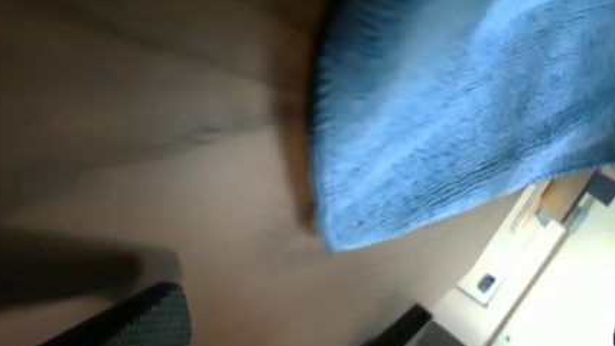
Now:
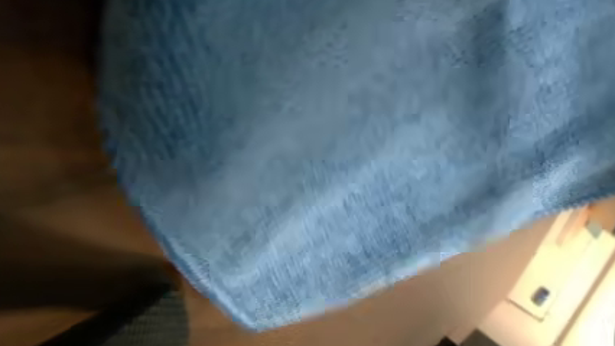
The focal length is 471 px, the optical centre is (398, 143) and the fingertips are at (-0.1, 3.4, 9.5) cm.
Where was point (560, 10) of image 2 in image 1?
[574, 18]
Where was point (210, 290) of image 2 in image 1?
[323, 211]
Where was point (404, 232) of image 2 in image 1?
[445, 182]
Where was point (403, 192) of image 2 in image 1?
[449, 150]
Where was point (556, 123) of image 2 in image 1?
[561, 105]
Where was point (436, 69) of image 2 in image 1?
[488, 56]
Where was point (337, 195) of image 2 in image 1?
[409, 146]
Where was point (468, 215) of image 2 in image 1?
[493, 172]
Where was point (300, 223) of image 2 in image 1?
[383, 166]
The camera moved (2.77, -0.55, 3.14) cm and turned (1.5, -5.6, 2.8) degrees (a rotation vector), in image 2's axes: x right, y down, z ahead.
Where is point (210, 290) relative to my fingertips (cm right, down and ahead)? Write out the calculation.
In image 1: (323, 211)
Lens distortion: small
Corrected for the turn = (323, 211) rotated by (-1.5, 5.6, -2.8) degrees = (373, 225)
Disparity in x = 373 - 210 = 163 px
Pixels from centre = 373 - 398 = -25 px
Depth = (focal length * move right - pixels from centre * move ahead) / disparity = (471 * 2.77 - (-25) * 3.14) / 163 = (1304.67 - (-78.5)) / 163 = 1383.17 / 163 = 8.5 cm
Right of the camera = (x - centre x) * depth / focal length = (210 - 398) * 8.5 / 471 = -3.4 cm
Down from the camera = (y - centre y) * depth / focal length = (290 - 143) * 8.5 / 471 = 2.7 cm
Offset = (right, down, depth) - fingertips = (-3.4, 2.7, 8.5) - (-0.1, 3.4, 9.5) = (-3.3, -0.7, -1.0) cm
Between the fingers? maybe
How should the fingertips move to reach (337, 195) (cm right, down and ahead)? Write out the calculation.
In image 1: (409, 146)
Lens distortion: small
Corrected for the turn = (409, 146) rotated by (-1.5, 5.6, -2.8) degrees = (456, 157)
Disparity in x = 456 - 337 = 119 px
Pixels from centre = 456 - 398 = 58 px
Depth = (focal length * move right - pixels from centre * move ahead) / disparity = (471 * 2.77 - 58 * 3.14) / 119 = (1304.67 - 182.12) / 119 = 1122.55 / 119 = 9.4 cm
Right of the camera = (x - centre x) * depth / focal length = (337 - 398) * 9.4 / 471 = -1.2 cm
Down from the camera = (y - centre y) * depth / focal length = (195 - 143) * 9.4 / 471 = 1.0 cm
Offset = (right, down, depth) - fingertips = (-1.2, 1.0, 9.4) - (-0.1, 3.4, 9.5) = (-1.1, -2.4, -0.1) cm
Between the fingers? no
